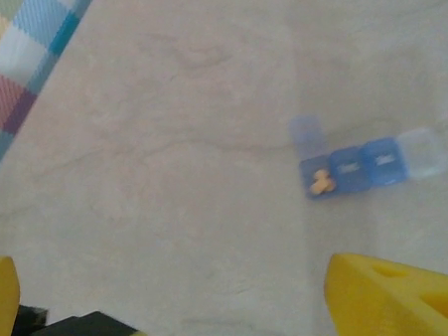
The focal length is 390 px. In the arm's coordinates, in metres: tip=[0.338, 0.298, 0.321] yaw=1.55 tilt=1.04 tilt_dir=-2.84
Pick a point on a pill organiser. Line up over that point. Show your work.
Pill organiser: pixel (386, 161)
Spot straight below the gripper: (347, 318)
Gap right in the image ≈ 0.062 m
Gap up in the image ≈ 0.120 m
Image right, in the arm's axes = (cos(yaw), sin(yaw)) = (cos(1.55), sin(1.55)) = (0.021, 1.000)
Image up, in the arm's axes = (-sin(yaw), cos(yaw)) = (-1.000, 0.021)
Move = gap right × image right + gap up × image up = 0.062 × (0.021, 1.000) + 0.120 × (-1.000, 0.021) = (-0.119, 0.065) m
Goal = tip + move = (0.338, 0.298) + (-0.119, 0.065) = (0.219, 0.363) m
Length of the move = √((-0.119)² + 0.065²) = 0.136 m
Lined up before moving (within 0.02 m)? 0.136 ≥ 0.02, so no
